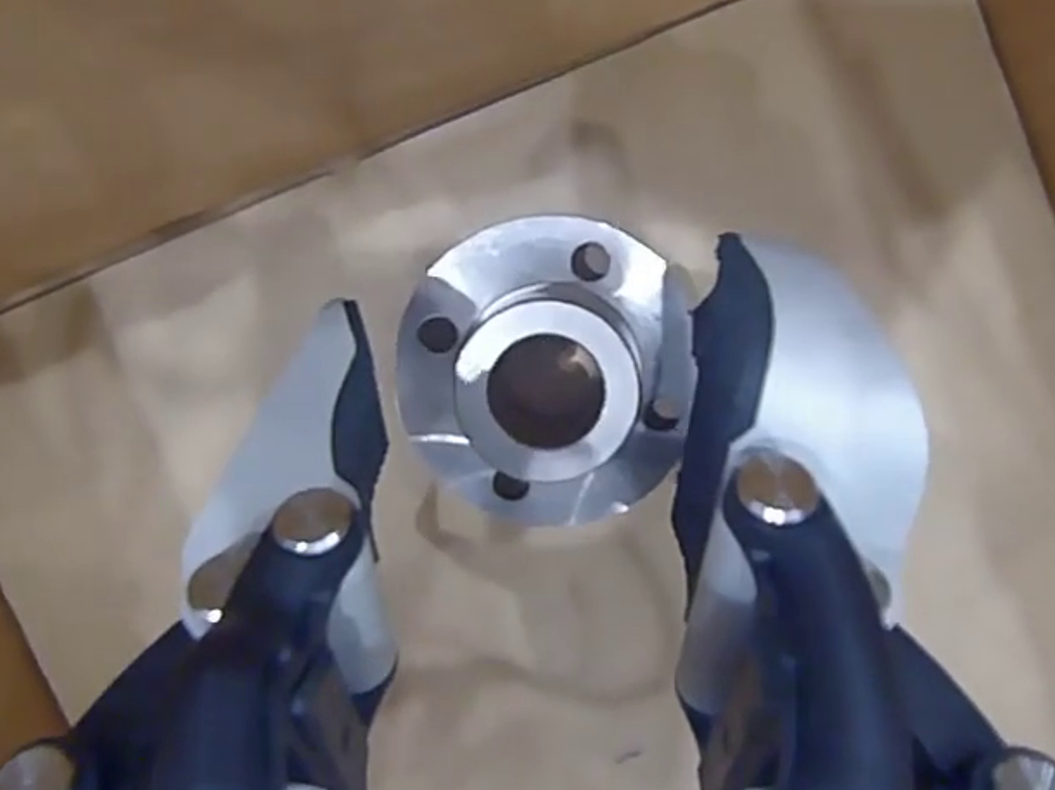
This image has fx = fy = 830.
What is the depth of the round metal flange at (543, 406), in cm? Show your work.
Physical size: about 5.4 cm
Edges: (543, 215), (543, 524)
Size in pixels = 524 - 215 = 309 px
Depth = focal length * physical size / size in pixels = 830 * 5.4 / 309 = 14.5 cm
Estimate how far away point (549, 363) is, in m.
0.137
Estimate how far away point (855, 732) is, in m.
0.065
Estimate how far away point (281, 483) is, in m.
0.095
